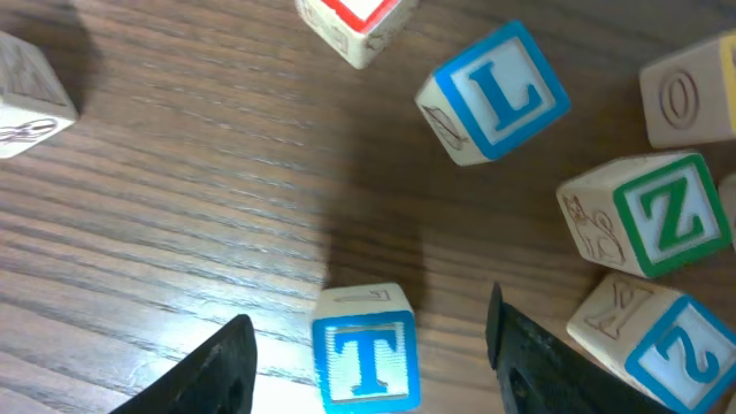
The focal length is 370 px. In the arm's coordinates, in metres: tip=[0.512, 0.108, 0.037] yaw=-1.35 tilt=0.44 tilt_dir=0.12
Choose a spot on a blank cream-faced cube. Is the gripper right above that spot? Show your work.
Blank cream-faced cube: at (37, 108)
Spot straight below the gripper: (362, 328)
Gap right in the picture ≈ -0.099 m
Gap up in the picture ≈ 0.064 m
Picture right, in the arm's axes = (cos(yaw), sin(yaw)) = (cos(-1.35), sin(-1.35)) = (0.219, -0.976)
Picture up, in the arm's axes = (-sin(yaw), cos(yaw)) = (0.976, 0.219)
Move = gap right · picture right + gap up · picture up = -0.099 · (0.219, -0.976) + 0.064 · (0.976, 0.219) = (0.041, 0.111) m
Goal = tip + move = (0.512, 0.108) + (0.041, 0.111) = (0.553, 0.219) m
Length of the move = √(0.041² + 0.111²) = 0.118 m
Lined up (within 0.02 m)? 0.118 ≥ 0.02, so no
